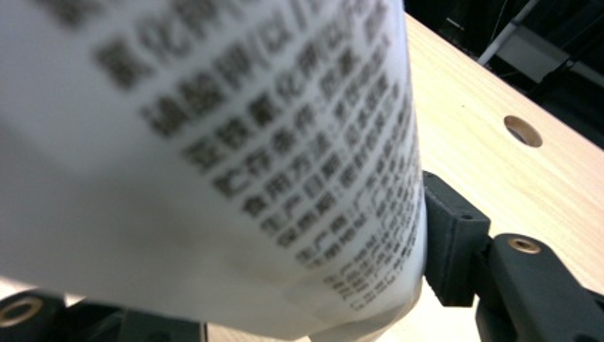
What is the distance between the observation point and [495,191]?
0.284 meters

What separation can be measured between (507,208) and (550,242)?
4.3 cm

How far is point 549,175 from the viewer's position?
32.3cm

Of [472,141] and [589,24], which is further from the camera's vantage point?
[589,24]

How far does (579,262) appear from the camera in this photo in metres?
0.261

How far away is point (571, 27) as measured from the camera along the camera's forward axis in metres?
1.248

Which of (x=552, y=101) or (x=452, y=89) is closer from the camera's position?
(x=452, y=89)

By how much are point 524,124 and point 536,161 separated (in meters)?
0.067

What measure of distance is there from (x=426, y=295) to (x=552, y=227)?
0.165 meters

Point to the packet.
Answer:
[215, 158]

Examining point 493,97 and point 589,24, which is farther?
point 589,24

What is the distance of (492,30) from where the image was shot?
1591 mm

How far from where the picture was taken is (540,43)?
4.123 ft

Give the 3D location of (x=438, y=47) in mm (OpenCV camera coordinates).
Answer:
(189, -171, 422)

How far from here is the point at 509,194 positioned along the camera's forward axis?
28.7cm

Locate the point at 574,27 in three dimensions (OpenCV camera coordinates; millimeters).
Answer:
(1104, -581, 1241)

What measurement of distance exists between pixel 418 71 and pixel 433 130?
0.098 m

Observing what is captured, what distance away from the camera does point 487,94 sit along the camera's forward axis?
15.24 inches
